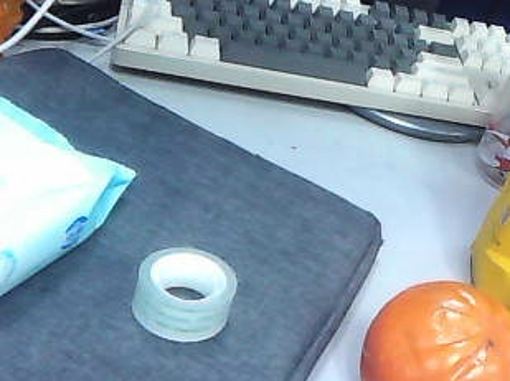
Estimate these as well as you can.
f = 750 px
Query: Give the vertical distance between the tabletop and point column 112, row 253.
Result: About 1.0 inches.
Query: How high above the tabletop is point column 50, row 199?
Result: About 2.4 inches.
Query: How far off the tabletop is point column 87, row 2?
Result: About 1.4 inches.
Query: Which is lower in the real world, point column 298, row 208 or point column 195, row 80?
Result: Point column 195, row 80.
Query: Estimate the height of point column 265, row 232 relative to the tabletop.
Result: About 0.9 inches.
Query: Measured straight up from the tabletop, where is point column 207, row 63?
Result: About 1.1 inches.
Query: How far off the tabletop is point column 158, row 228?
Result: About 1.0 inches.
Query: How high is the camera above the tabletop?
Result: About 11.7 inches.
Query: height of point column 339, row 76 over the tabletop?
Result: About 1.4 inches.
